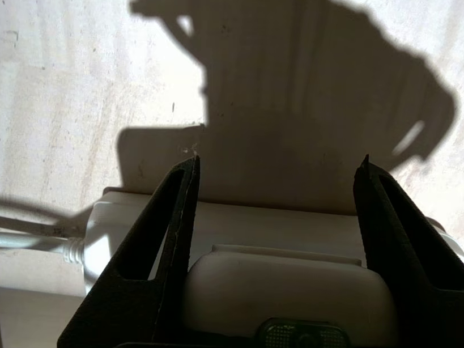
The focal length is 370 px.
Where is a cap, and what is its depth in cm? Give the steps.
Location: (281, 297)
Endpoints: (185, 286), (393, 303)
Span in the image = √((393 − 185)² + (303 − 286)²) = 209 px
Physical span ≈ 4.5 cm
Distance = focal length × physical span ÷ span in the image = 370 × 4.5 ÷ 209 = 8.0 cm
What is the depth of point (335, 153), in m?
0.163
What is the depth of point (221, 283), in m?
0.077
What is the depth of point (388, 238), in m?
0.094
